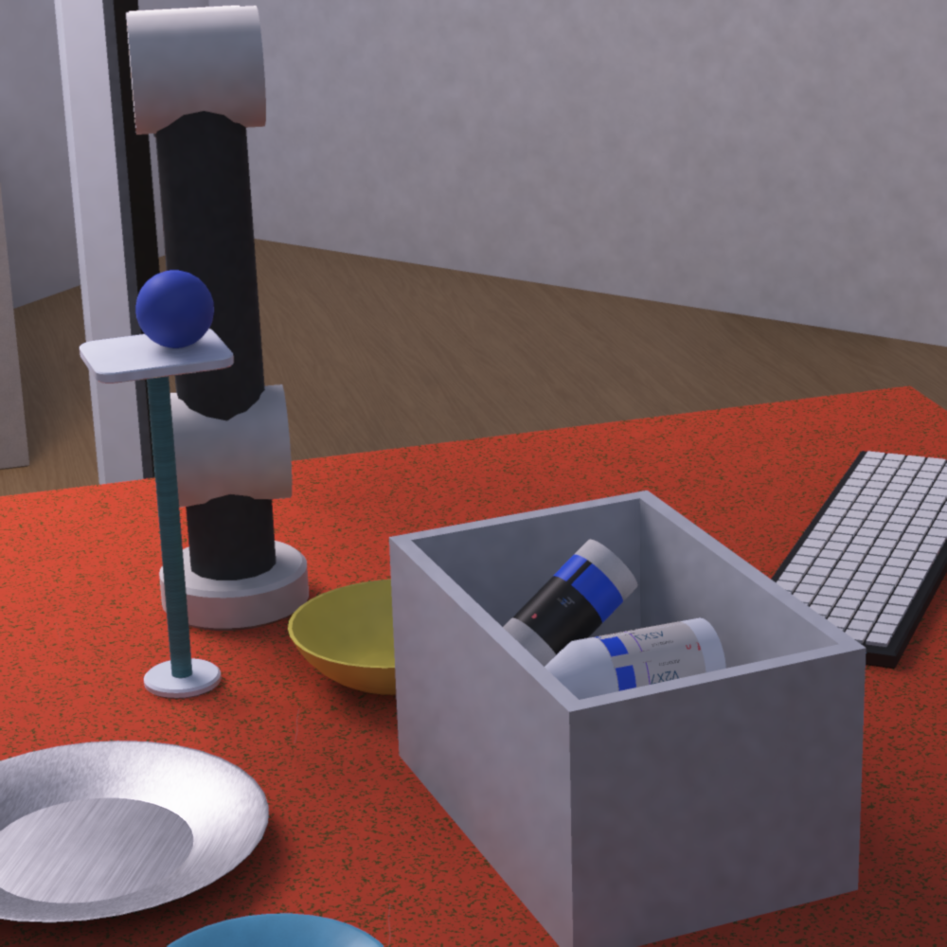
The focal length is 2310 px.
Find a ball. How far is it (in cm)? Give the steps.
Location: (174, 309)
Edge pixels: (136, 301), (212, 316)
Size in pixels = √((212 − 136)² + (316 − 301)²) = 77 px
Real size ≈ 5.6 cm
Distance = focal length × real size / size in pixels = 2310 × 5.6 / 77 = 168.0 cm
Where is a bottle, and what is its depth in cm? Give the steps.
Location: (572, 602)
Edge pixels: (548, 580), (597, 628)
Size in pixels = √((597 − 548)² + (628 − 580)²) = 69 px
Real size ≈ 4.6 cm
Distance = focal length × real size / size in pixels = 2310 × 4.6 / 69 = 154.0 cm
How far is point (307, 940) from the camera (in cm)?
141.7
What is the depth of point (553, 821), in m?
1.402
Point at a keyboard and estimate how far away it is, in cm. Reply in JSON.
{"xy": [875, 552], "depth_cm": 195.1}
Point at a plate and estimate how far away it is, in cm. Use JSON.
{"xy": [119, 828], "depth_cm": 157.4}
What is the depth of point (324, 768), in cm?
165.4
